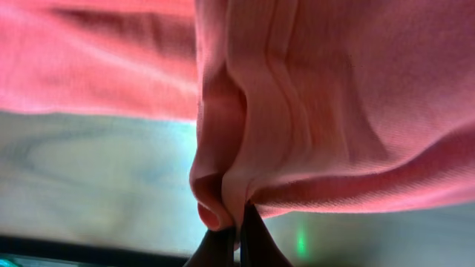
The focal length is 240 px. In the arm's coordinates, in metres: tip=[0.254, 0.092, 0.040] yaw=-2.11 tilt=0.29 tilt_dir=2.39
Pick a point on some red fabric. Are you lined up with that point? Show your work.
Red fabric: pixel (330, 81)
Spot straight below the gripper: (241, 131)
Offset right in the image ≈ 0.038 m
Offset up in the image ≈ 0.037 m
Image right, in the arm's axes = (cos(yaw), sin(yaw)) = (cos(-2.11), sin(-2.11)) = (-0.513, -0.858)
Image up, in the arm's axes = (-sin(yaw), cos(yaw)) = (0.858, -0.513)
Move = offset right × image right + offset up × image up = 0.038 × (-0.513, -0.858) + 0.037 × (0.858, -0.513) = (0.012, -0.052) m
Goal = tip + move = (0.254, 0.092) + (0.012, -0.052) = (0.266, 0.040) m
Distance to move = √(0.012² + (-0.052)²) = 0.053 m
Lined up (within 0.02 m)? 0.053 ≥ 0.02, so no
